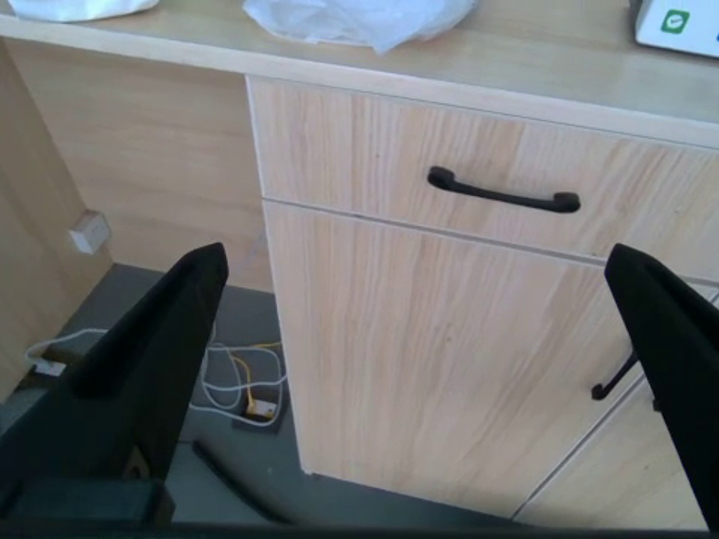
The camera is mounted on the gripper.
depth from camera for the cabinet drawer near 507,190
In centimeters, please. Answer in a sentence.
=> The range from the camera to the cabinet drawer near 507,190 is 40 cm.
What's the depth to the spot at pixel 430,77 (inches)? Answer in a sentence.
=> The spot at pixel 430,77 has a depth from the camera of 14 in.
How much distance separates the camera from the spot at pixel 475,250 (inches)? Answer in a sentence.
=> Looking through the camera, the spot at pixel 475,250 is about 18 in away.
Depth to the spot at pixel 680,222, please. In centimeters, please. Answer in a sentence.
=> The camera is separated from the spot at pixel 680,222 by 38 cm.
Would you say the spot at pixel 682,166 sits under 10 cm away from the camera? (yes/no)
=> No
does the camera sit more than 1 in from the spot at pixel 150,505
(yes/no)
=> Yes
